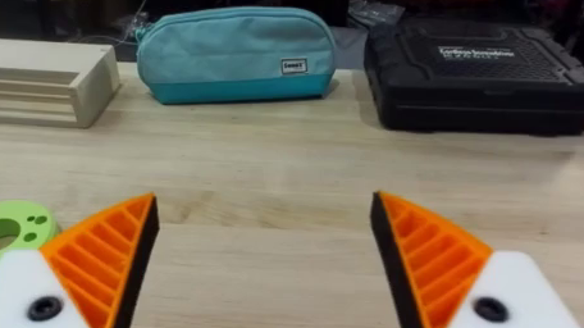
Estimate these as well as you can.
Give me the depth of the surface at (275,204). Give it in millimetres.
424 millimetres.
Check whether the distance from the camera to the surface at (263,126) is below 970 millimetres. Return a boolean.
True
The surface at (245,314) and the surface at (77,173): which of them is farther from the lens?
The surface at (77,173).
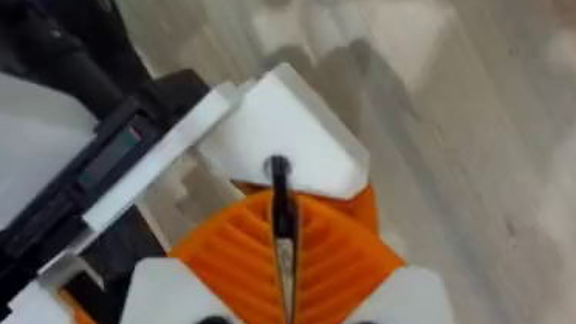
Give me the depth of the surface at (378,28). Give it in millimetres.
348 millimetres.
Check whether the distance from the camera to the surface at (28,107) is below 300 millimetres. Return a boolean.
True
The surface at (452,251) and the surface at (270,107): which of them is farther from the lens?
The surface at (452,251).
